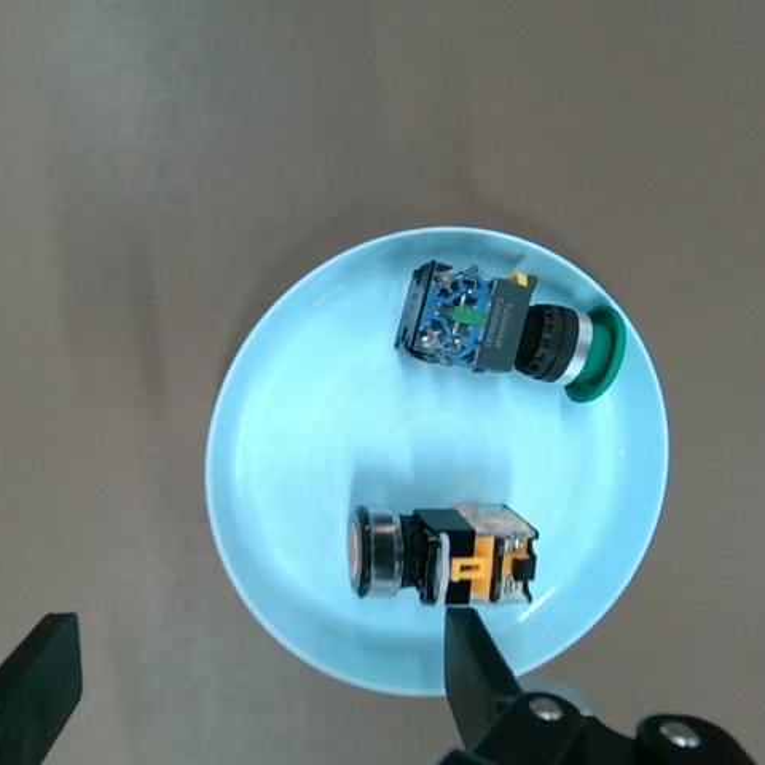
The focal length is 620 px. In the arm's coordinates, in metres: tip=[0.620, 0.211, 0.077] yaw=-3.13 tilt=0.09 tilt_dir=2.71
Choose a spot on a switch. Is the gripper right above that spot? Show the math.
Switch: pixel (448, 553)
Going straight down, the gripper lands at: (261, 519)
Error right in the image ≈ 0.066 m
Error up in the image ≈ -0.005 m
Image right, in the arm's axes = (cos(yaw), sin(yaw)) = (cos(-3.13), sin(-3.13)) = (-1.000, -0.012)
Image up, in the arm's axes = (-sin(yaw), cos(yaw)) = (0.012, -1.000)
Move = error right × image right + error up × image up = 0.066 × (-1.000, -0.012) + (-0.005) × (0.012, -1.000) = (-0.066, 0.004) m
Target = tip + move = (0.620, 0.211) + (-0.066, 0.004) = (0.554, 0.215) m
Length of the move = √((-0.066)² + 0.004²) = 0.066 m
Lined up (within 0.02 m)? 0.066 ≥ 0.02, so no
